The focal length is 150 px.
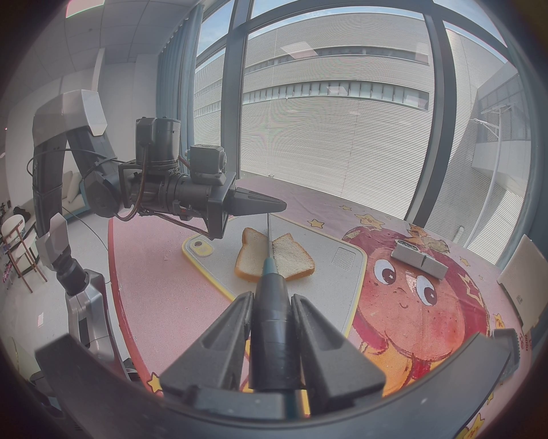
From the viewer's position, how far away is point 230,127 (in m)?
1.15

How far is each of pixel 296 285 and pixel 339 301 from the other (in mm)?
55

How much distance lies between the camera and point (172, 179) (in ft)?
0.52

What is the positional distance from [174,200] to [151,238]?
13.7cm

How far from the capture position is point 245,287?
0.541 feet

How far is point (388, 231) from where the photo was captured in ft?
1.02

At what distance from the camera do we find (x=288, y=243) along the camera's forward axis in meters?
0.21

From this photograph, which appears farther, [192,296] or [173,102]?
[173,102]

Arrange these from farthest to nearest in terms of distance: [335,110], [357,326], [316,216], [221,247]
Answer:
[335,110] → [316,216] → [221,247] → [357,326]

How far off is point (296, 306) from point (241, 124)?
146.4 cm

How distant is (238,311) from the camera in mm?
67

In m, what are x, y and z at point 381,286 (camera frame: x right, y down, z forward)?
(0.154, 0.094, 0.173)

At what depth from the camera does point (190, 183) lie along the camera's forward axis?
16.1cm

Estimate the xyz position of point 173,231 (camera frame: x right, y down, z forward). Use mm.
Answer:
(-190, 21, 252)

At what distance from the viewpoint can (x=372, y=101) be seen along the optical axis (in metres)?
0.55

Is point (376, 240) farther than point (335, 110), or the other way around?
point (335, 110)

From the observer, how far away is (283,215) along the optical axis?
33.9cm

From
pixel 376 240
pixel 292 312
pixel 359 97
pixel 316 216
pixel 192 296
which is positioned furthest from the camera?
pixel 359 97

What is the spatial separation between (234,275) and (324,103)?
995 mm

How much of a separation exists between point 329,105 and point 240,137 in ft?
2.73

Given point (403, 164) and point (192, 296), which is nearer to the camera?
point (192, 296)

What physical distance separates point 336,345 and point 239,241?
210 mm

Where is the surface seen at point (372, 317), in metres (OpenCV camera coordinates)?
(0.115, 0.113, 0.135)
